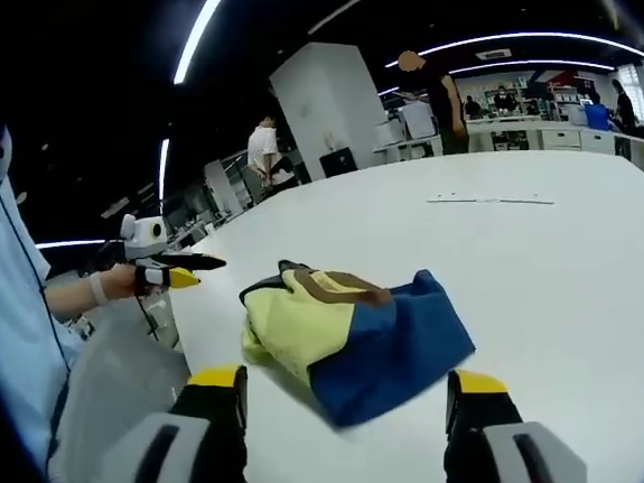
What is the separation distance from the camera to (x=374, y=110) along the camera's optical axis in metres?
2.97

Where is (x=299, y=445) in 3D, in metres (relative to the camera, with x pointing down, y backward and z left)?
(0.169, -0.144, 0.024)

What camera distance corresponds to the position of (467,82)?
385.3 cm

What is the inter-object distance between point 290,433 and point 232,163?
641.1 cm

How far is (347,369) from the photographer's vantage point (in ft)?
0.57

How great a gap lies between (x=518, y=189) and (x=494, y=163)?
0.945 feet

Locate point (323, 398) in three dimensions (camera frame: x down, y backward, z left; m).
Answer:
(0.126, -0.161, 0.001)

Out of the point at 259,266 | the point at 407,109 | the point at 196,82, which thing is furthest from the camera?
the point at 196,82

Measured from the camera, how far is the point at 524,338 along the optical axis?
0.438 ft

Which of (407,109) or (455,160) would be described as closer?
(455,160)

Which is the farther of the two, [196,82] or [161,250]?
[196,82]

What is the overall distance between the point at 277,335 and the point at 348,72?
353.8 centimetres

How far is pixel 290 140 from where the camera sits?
3753 mm

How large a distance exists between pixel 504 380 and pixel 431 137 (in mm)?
2483

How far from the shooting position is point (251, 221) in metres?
1.21

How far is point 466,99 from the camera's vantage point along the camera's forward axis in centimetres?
410.6

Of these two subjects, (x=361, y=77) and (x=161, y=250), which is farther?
(x=361, y=77)

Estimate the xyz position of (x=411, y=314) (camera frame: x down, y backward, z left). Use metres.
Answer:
(0.068, -0.202, -0.083)

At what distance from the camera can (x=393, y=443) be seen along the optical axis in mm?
118

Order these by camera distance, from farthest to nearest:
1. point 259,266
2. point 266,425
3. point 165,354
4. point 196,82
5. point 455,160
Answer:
point 196,82 > point 455,160 > point 259,266 > point 165,354 > point 266,425

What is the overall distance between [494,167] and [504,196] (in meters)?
0.26

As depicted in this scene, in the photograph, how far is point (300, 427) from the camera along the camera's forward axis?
16.1cm

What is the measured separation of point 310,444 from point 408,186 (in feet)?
2.21
